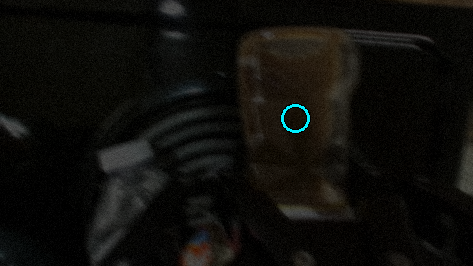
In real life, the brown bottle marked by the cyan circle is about 96 mm long.
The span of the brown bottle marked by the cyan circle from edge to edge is 58 mm.
